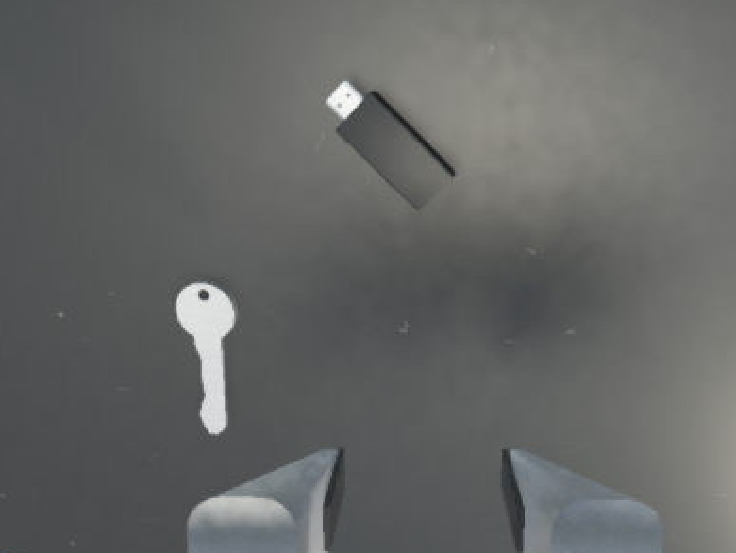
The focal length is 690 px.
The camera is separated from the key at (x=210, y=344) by 0.218 m.
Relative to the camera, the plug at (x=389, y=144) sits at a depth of 0.181 m.
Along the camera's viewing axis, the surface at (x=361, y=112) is 0.179 m out.
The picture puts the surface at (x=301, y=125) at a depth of 0.191 m.
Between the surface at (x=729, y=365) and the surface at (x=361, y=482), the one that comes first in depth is the surface at (x=729, y=365).
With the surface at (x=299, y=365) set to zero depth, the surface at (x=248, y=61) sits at -0.030 m.
